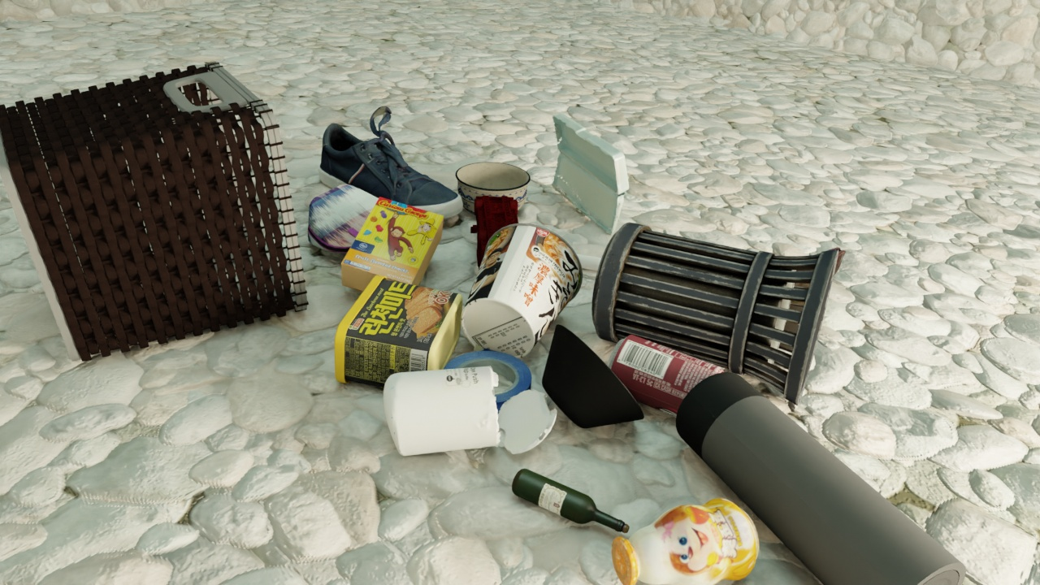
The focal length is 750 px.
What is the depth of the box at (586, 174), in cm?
116.2
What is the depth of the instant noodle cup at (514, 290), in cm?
84.8
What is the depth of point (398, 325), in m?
0.762
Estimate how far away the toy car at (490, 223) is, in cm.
102.6
